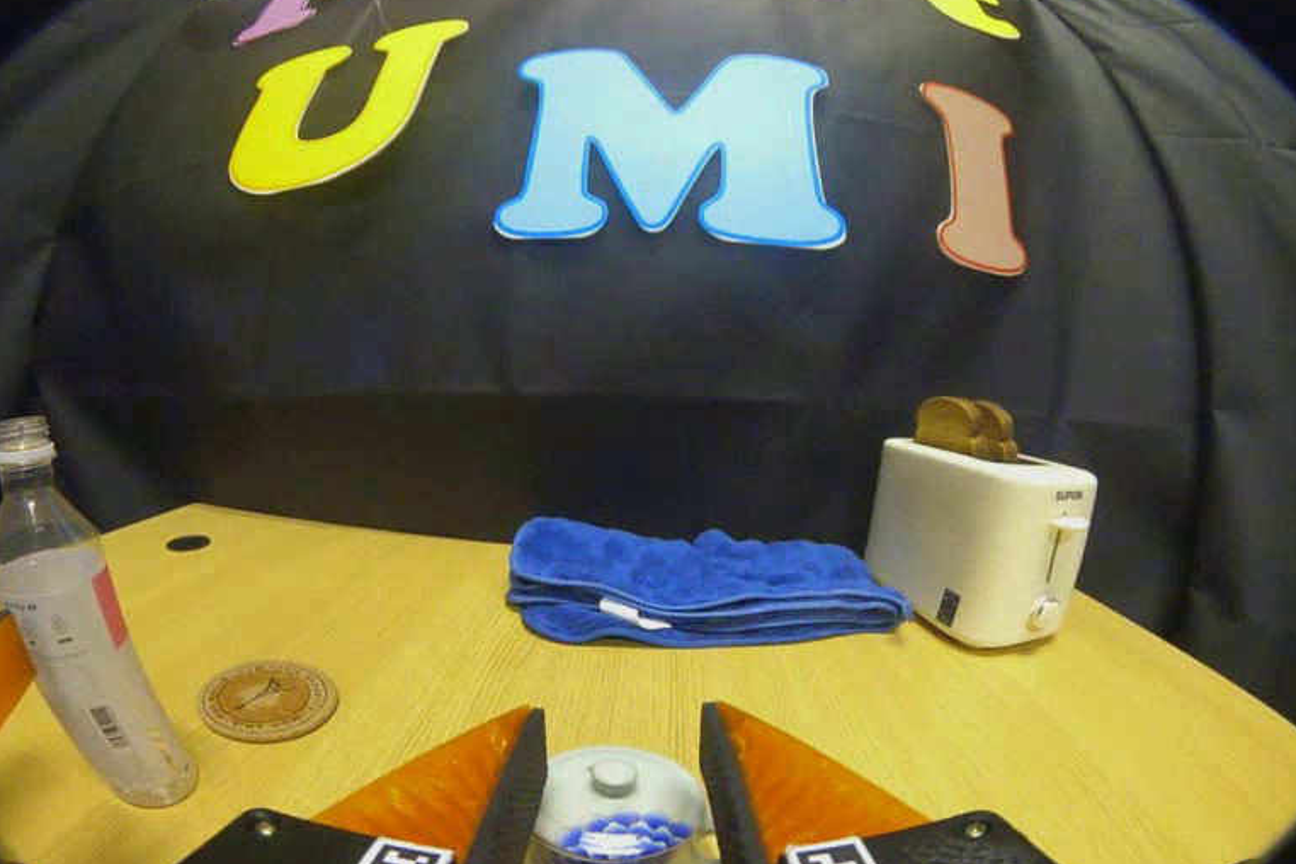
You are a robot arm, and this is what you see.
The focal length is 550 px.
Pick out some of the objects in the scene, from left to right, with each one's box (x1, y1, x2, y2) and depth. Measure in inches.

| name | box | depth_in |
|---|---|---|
| round wooden coaster | [199, 660, 338, 743] | 9.8 |
| colorful letter sign | [495, 49, 845, 248] | 19.6 |
| blue towel | [509, 517, 910, 646] | 17.5 |
| white toaster | [866, 437, 1097, 648] | 14.0 |
| colorful letter sign | [920, 82, 1027, 276] | 20.8 |

